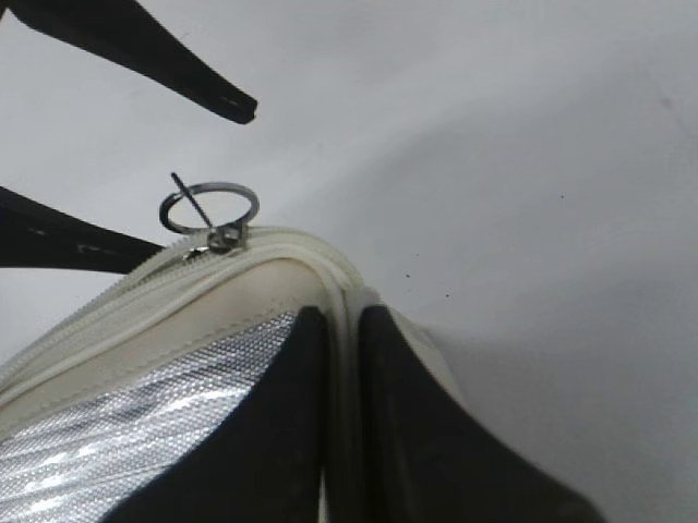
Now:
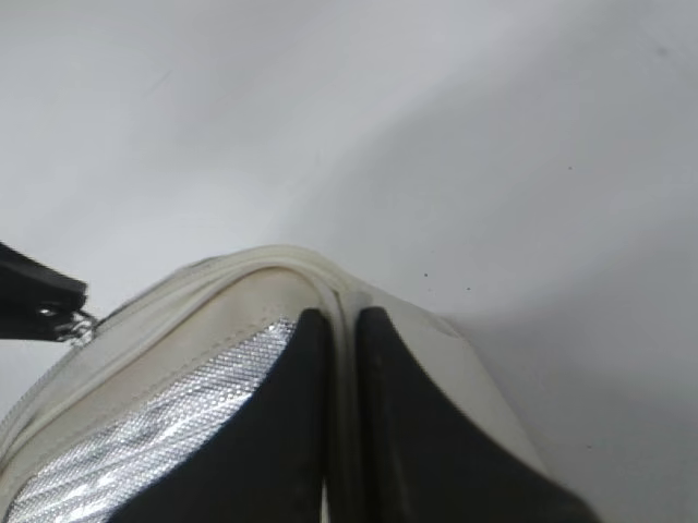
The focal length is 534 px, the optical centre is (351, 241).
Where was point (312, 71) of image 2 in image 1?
[338, 64]
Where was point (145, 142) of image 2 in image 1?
[153, 101]
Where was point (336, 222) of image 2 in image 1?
[336, 220]
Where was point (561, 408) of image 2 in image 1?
[528, 445]
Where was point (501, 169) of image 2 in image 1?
[510, 199]
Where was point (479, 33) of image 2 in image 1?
[512, 60]
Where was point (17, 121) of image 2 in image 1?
[22, 54]
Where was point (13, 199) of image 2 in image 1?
[3, 133]
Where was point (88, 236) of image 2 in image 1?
[76, 186]
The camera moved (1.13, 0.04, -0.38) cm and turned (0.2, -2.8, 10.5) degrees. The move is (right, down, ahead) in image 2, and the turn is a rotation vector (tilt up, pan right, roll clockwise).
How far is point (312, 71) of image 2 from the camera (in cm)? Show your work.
In image 1: (338, 64)
Lens distortion: small
Without the rotation = (338, 64) rotated by (-0.2, 2.8, -10.5) degrees = (332, 69)
Disparity in x = 332 - 312 = 20 px
Pixels from centre = 332 - 351 = -19 px
Depth = (focal length * move right - pixels from centre * move ahead) / disparity = (534 * 1.13 - (-19) * (-0.38)) / 20 = (603.42 - 7.22) / 20 = 596.2 / 20 = 29.8 cm
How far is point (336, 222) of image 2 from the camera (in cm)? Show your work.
In image 1: (336, 220)
Lens distortion: small
Without the rotation = (336, 220) rotated by (-0.2, 2.8, -10.5) degrees = (359, 223)
Disparity in x = 359 - 336 = 23 px
Pixels from centre = 359 - 351 = 8 px
Depth = (focal length * move right - pixels from centre * move ahead) / disparity = (534 * 1.13 - 8 * (-0.38)) / 23 = (603.42 - (-3.04)) / 23 = 606.46 / 23 = 26.4 cm
